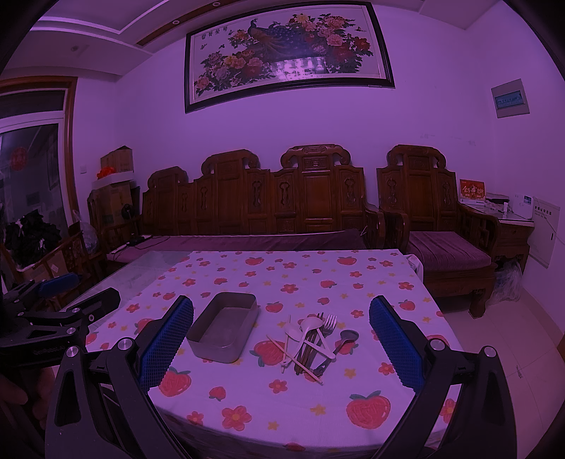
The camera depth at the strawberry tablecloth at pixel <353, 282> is 68.2 cm.
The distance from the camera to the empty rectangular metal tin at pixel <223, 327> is 52.2 cm.
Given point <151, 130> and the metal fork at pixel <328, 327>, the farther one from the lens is point <151, 130>.
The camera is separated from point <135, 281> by 79.3 cm.
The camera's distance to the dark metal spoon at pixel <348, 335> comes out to 45.1 cm.
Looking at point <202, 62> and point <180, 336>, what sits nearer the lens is point <180, 336>.
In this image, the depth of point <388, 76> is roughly 119.9 cm.
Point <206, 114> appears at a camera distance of 161.8 cm.
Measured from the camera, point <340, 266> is 80.8 cm away.
